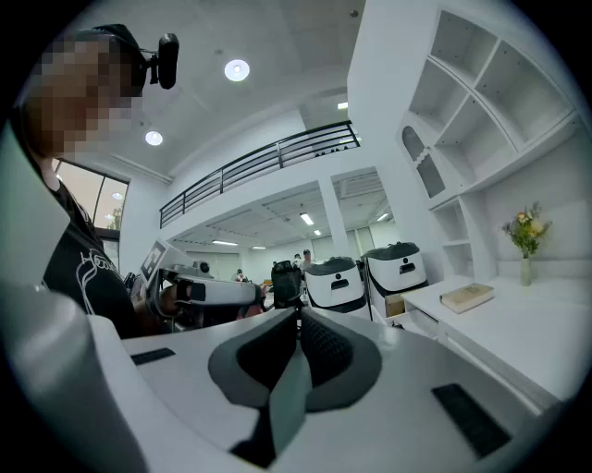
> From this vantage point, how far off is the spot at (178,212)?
3.31 m.
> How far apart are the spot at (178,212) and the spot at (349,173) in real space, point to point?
4.52 m.
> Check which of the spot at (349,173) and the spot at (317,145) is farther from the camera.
The spot at (317,145).
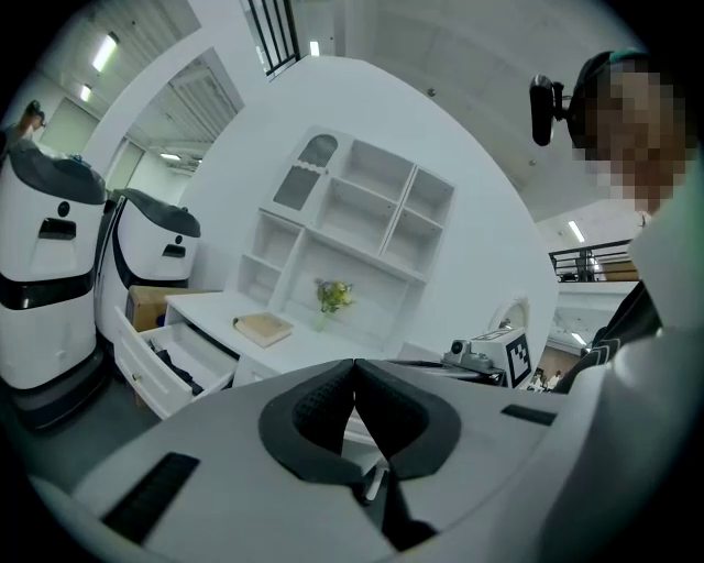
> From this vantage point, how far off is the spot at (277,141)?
1.08 m.
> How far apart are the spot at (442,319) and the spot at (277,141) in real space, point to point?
1.96 m.
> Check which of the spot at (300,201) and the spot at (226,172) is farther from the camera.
The spot at (226,172).
